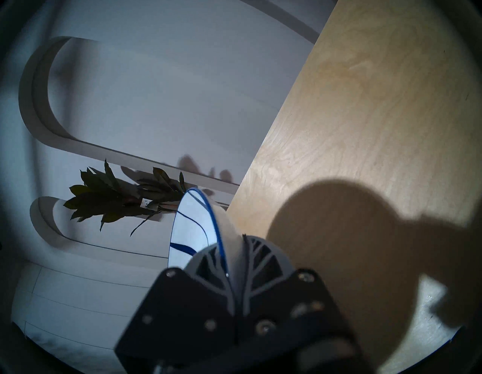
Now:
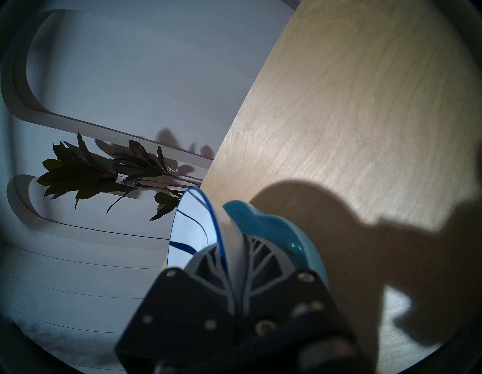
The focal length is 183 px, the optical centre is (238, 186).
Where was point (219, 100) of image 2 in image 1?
[236, 127]
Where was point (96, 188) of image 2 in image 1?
[121, 212]
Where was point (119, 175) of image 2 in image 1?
[143, 200]
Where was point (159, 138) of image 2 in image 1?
[181, 164]
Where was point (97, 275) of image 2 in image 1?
[118, 294]
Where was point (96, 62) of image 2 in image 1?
[120, 94]
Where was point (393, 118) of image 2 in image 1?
[389, 186]
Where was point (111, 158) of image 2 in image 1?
[136, 183]
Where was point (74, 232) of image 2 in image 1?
[97, 252]
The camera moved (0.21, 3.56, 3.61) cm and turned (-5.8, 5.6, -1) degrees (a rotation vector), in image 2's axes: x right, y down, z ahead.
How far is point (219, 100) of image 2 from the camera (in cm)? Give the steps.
Match in image 1: (236, 127)
Lens distortion: small
Without the rotation = (236, 127) rotated by (5.8, -5.6, 1) degrees = (219, 105)
Disparity in y = 105 - 100 = 5 px, too small to triangulate
Estimated depth ≈ 141.2 cm
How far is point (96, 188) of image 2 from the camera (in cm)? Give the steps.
Match in image 1: (121, 212)
Lens distortion: too large to triangulate
Estimated depth ≈ 115.0 cm
